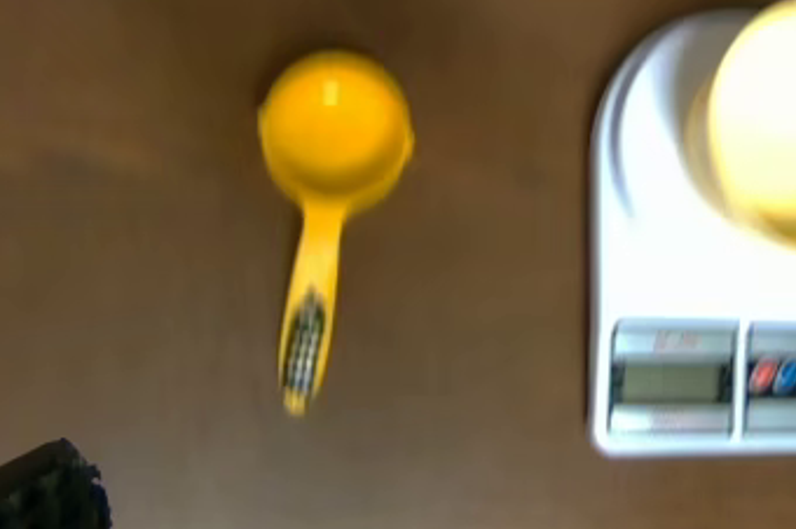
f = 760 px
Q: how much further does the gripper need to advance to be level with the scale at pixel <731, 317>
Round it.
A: 0.25 m
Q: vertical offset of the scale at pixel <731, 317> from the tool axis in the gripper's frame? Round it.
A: down 0.13 m
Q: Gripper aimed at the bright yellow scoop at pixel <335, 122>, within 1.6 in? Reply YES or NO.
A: NO
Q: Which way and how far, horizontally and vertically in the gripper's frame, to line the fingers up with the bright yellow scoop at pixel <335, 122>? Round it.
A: left 0.06 m and down 0.04 m
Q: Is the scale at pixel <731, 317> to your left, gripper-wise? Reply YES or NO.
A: NO
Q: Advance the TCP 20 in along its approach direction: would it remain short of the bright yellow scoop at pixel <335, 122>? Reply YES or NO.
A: NO
